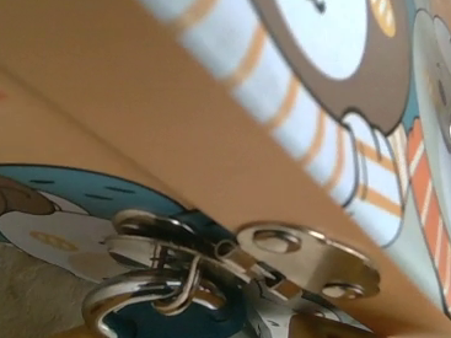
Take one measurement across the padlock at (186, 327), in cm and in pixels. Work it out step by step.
True size ≈ 3.3 cm
Endpoints: (92, 327), (267, 327)
Size in the image = 267 − 92 = 175 px
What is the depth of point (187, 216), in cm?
6.5
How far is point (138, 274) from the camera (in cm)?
7.7
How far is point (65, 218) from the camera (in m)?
0.07
